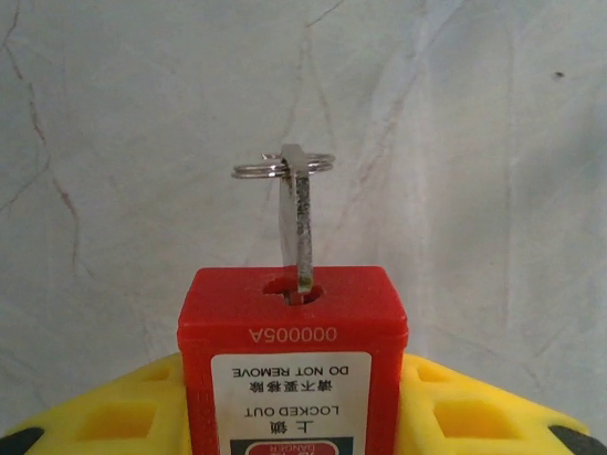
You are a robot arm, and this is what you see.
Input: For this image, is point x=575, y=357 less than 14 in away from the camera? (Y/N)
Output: Y
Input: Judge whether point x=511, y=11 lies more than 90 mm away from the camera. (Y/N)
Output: Y
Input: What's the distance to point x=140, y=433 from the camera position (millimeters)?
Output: 71 mm
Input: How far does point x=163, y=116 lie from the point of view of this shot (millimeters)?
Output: 127 mm
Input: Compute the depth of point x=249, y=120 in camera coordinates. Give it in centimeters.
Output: 13.2 cm
